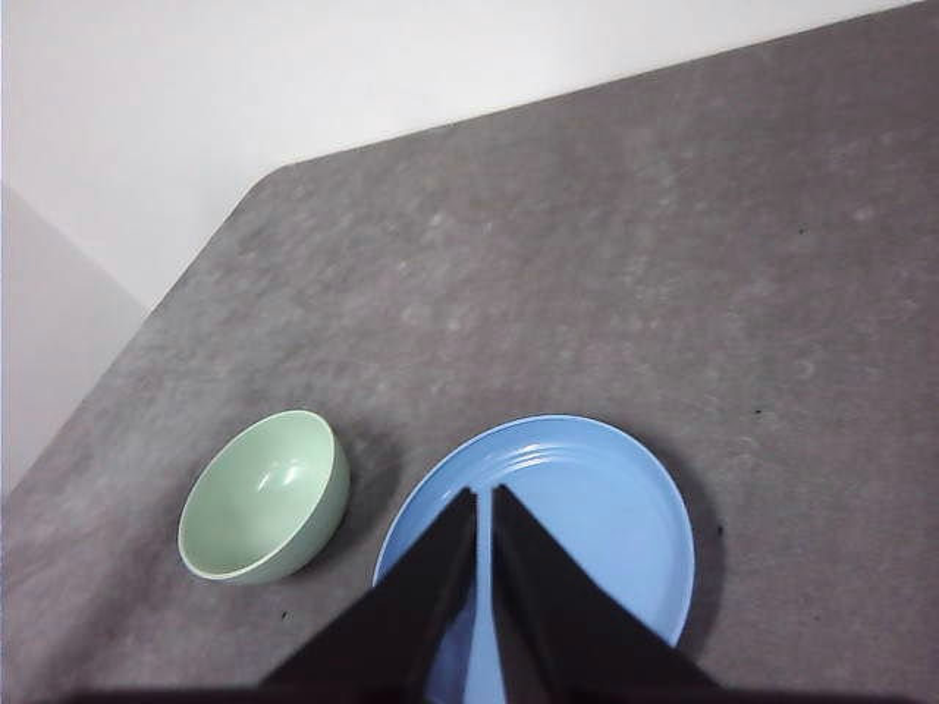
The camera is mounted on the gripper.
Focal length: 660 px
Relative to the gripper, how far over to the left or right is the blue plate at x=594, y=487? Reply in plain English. The left/right displacement of the blue plate relative to the tool tip is 7.1 cm right.
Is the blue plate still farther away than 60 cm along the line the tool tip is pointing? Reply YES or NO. NO
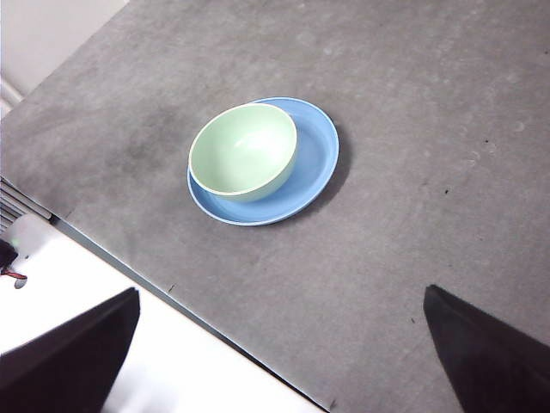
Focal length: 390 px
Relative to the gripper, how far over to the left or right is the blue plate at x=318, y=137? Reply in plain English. The left/right displacement of the blue plate relative to the tool tip is 4.7 cm right.
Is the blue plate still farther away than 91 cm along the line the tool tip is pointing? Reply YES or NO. NO
